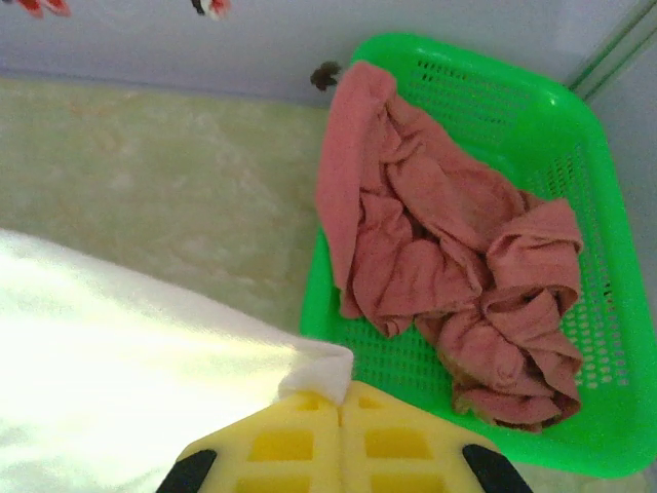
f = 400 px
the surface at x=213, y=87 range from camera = 45 cm
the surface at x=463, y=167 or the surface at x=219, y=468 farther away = The surface at x=463, y=167
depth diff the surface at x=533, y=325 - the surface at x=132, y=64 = -9 cm
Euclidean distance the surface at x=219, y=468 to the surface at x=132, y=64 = 47 cm
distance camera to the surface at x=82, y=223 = 34 cm
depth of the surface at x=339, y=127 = 31 cm
